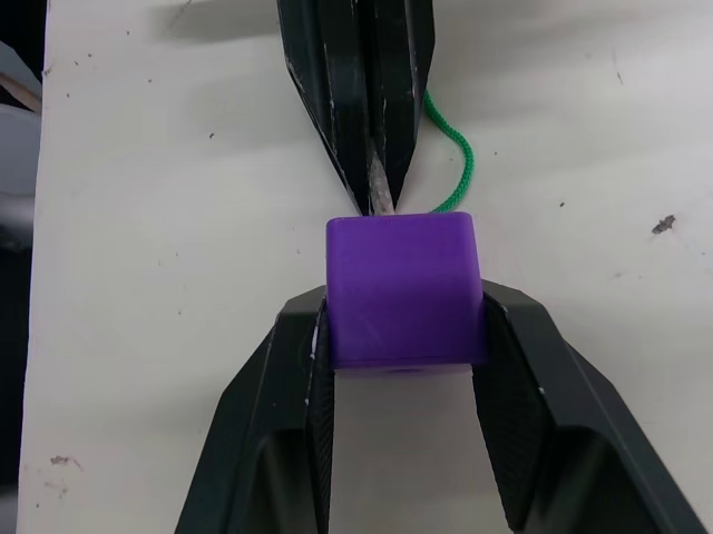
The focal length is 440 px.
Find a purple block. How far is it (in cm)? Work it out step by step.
Location: (404, 288)
Edges: (327, 295), (481, 288)
Apparent size = sqrt((481 - 327)^2 + (295 - 288)^2) = 154 px
True size: about 2.8 cm
Depth = focal length * true size / apparent size = 440 * 2.8 / 154 = 8.0 cm
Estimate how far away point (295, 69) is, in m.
0.096
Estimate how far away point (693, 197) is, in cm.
11.5
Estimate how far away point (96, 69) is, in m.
0.136
